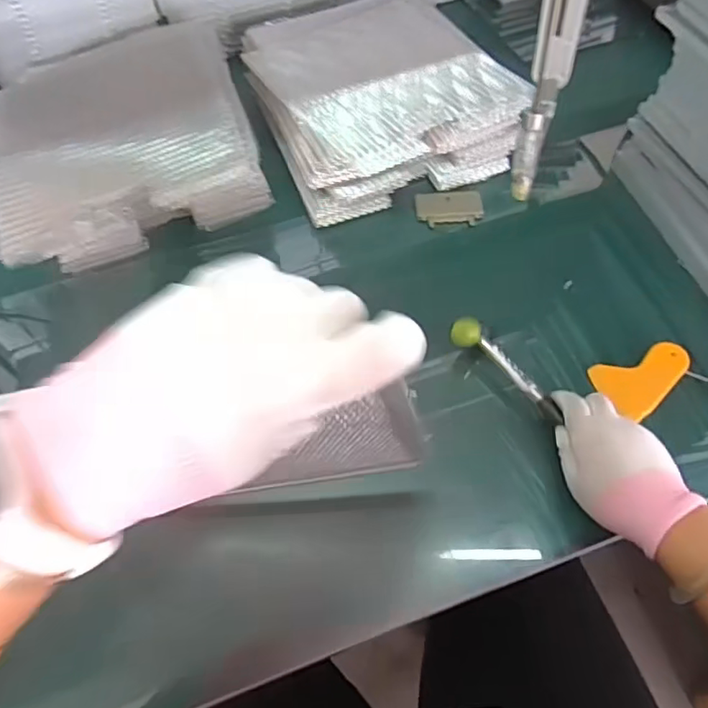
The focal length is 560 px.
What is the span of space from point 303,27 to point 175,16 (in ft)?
0.73

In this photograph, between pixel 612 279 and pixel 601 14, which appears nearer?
pixel 612 279

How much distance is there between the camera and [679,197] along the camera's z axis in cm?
64.9

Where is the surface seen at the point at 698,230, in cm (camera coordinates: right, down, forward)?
(39.1, -14.1, 63.2)

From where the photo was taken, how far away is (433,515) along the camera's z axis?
701 mm

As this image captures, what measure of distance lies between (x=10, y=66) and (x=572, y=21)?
84.7 cm

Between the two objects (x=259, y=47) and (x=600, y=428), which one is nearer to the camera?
(x=600, y=428)

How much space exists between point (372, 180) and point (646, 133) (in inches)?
13.26

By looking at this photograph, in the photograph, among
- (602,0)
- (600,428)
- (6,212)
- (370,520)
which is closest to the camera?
(600,428)

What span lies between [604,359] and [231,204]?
59.4cm

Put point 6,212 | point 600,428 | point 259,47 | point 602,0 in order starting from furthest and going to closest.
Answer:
point 602,0
point 259,47
point 6,212
point 600,428

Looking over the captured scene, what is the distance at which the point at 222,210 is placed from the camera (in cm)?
74.3

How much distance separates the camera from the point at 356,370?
21.5 cm

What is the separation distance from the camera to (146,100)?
75.7 cm

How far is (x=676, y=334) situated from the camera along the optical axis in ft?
2.34

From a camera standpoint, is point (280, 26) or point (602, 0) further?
point (602, 0)

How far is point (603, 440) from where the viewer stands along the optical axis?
490 mm

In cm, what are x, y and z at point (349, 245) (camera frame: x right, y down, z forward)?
(-0.6, -15.4, 79.5)

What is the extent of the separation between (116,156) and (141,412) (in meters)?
0.49

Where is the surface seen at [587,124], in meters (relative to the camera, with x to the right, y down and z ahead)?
(0.493, -0.484, 1.175)

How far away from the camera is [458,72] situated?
28.72 inches

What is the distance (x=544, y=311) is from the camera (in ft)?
3.24

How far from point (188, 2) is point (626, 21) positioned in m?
0.77
